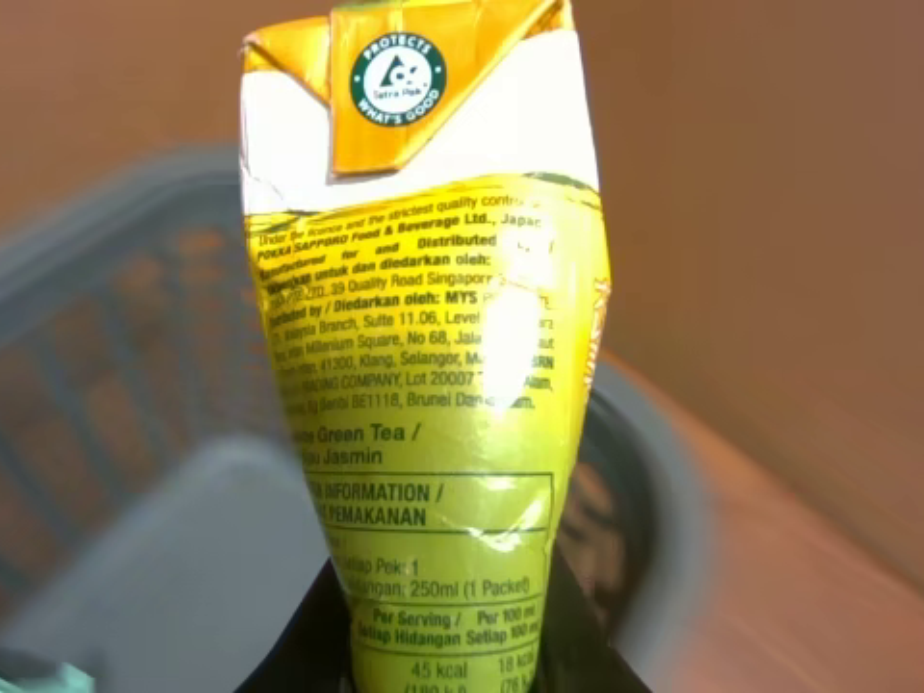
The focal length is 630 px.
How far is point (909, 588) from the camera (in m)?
0.596
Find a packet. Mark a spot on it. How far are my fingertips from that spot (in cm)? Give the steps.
Where the fingertips would meet: at (421, 567), depth ≈ 9.5 cm
Packet: at (422, 201), depth ≈ 6.1 cm
Forward = object depth - fingertip depth = 6.1 - 9.5 = -3.4 cm
Right of the fingertips ≈ 0.0 cm
Down from the fingertips ≈ -4.8 cm
Straight-line distance = sqrt(forward^2 + right^2 + down^2) = sqrt((-3.4)^2 + 0.0^2 + (-4.8)^2) = 5.9 cm
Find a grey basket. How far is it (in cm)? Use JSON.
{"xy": [51, 459], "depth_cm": 34.6}
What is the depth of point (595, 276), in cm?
6.2
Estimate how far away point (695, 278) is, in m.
0.595
